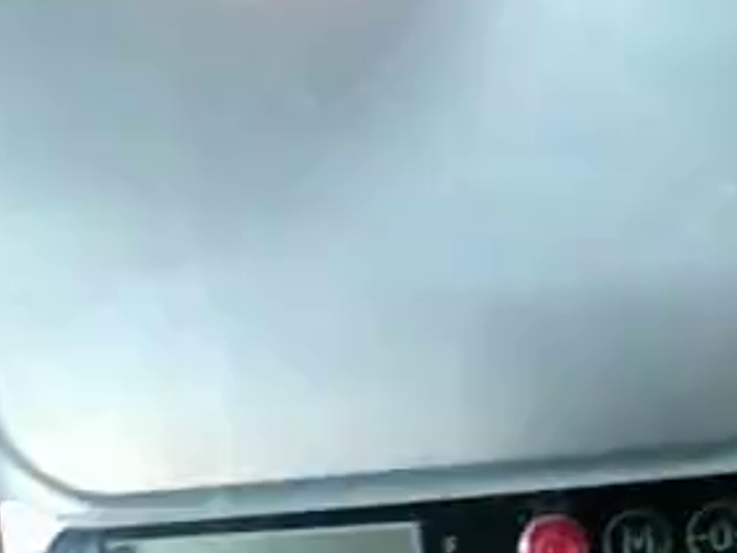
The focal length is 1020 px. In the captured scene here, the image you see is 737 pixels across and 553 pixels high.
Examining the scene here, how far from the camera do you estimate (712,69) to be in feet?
0.494

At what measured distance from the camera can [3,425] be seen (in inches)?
6.70

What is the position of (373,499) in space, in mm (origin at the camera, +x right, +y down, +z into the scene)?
(1, 35, 162)

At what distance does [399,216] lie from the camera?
15.9cm

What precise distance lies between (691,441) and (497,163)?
5.3 centimetres

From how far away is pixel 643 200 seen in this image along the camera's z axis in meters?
0.153

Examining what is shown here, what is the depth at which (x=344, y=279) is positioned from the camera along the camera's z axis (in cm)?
16.1

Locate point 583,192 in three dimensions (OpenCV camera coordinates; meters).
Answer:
(0.033, -0.013, 0.154)

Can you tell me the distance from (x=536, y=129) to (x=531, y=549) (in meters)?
0.073

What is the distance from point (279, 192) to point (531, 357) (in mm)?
46

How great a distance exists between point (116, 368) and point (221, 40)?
0.053m

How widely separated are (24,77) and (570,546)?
0.116 metres

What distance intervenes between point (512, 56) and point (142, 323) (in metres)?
0.071

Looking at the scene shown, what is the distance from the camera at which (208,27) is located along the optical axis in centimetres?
16.2

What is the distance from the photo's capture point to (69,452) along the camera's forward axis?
0.555 ft

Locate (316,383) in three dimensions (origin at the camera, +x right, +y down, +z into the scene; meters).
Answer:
(-0.008, 0.017, 0.162)

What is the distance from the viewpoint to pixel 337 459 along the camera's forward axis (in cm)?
16.3

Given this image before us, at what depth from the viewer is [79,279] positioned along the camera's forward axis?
0.167 metres
